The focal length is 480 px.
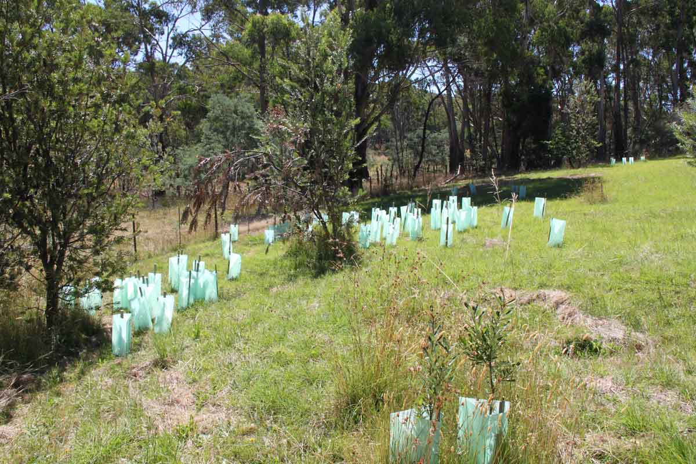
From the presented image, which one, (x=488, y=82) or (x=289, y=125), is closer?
(x=289, y=125)

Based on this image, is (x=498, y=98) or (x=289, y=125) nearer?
(x=289, y=125)

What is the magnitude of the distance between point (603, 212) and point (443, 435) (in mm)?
8632

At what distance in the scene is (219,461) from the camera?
2.78 m

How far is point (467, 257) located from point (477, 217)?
3.06 m

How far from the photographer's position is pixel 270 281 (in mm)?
6734

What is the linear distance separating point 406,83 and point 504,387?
55.7ft

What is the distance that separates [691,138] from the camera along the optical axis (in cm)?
1200

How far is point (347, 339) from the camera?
4.21m

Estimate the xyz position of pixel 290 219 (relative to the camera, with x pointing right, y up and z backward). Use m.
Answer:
(-0.91, 0.20, -7.60)

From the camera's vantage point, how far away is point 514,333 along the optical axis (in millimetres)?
3432

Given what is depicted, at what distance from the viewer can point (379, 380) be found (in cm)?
310

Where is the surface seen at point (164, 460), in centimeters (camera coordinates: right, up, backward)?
(-106, -132, -278)

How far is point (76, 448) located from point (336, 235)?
4.99 meters

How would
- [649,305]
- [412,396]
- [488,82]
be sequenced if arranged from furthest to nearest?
1. [488,82]
2. [649,305]
3. [412,396]

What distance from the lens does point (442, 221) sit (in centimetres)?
858

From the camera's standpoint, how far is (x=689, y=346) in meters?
3.68

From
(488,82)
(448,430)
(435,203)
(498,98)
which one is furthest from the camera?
(498,98)

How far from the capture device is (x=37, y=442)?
9.98 feet

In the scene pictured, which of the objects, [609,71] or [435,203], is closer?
[435,203]

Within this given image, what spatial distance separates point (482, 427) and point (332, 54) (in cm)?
630

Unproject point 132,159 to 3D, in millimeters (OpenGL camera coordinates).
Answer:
(-2428, 820, -5434)

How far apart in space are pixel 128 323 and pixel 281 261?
340 cm
